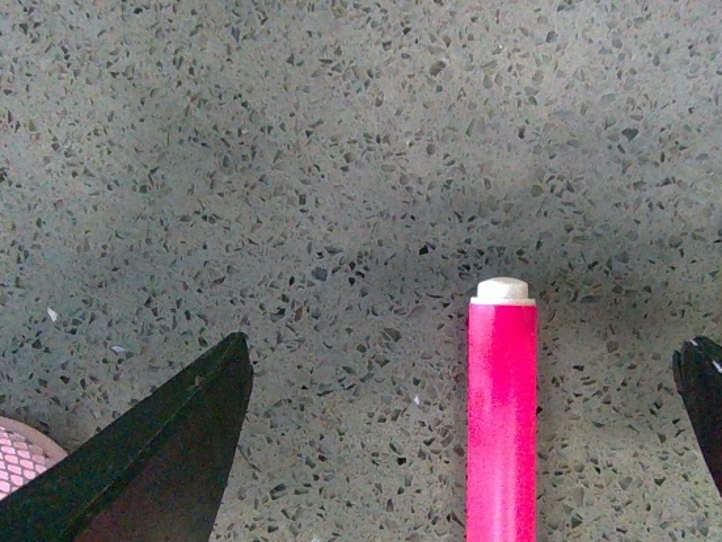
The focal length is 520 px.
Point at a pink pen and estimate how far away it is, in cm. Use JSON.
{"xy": [501, 424], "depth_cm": 11.0}
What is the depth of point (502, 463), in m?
0.11
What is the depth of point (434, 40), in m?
0.13
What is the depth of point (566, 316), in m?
0.12
